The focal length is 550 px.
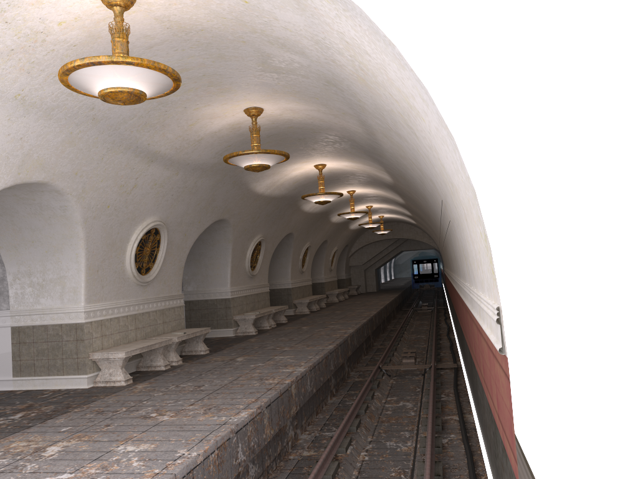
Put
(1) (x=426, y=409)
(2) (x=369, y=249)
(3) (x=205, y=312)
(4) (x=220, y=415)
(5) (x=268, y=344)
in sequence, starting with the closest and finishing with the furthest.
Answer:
1. (4) (x=220, y=415)
2. (1) (x=426, y=409)
3. (5) (x=268, y=344)
4. (3) (x=205, y=312)
5. (2) (x=369, y=249)

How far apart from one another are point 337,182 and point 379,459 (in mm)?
9536

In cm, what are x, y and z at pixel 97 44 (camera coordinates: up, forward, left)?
(196, 557, 223)

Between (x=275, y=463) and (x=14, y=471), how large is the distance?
338 cm

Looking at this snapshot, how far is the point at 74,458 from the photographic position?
4888 millimetres

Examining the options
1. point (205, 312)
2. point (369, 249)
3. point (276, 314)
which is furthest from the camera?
point (369, 249)

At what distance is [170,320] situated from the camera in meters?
11.0

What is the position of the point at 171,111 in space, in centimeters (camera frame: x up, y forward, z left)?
(178, 766, 204)

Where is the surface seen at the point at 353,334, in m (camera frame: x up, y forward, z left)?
(-2.30, 13.36, -0.84)

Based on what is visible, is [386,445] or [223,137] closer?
[386,445]

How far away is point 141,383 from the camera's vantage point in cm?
829

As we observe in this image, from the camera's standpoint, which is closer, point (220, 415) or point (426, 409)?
point (220, 415)

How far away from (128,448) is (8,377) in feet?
15.3

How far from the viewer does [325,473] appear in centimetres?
667

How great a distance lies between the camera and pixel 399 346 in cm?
1742

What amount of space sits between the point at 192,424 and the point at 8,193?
13.6 ft

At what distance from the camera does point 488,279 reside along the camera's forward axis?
3478mm

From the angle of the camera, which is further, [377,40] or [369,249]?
[369,249]

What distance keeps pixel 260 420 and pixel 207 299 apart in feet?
27.2

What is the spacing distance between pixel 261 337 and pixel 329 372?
3.43 meters

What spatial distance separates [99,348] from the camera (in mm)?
8626

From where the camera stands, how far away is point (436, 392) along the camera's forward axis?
10.5 meters

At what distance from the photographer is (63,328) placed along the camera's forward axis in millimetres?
8387
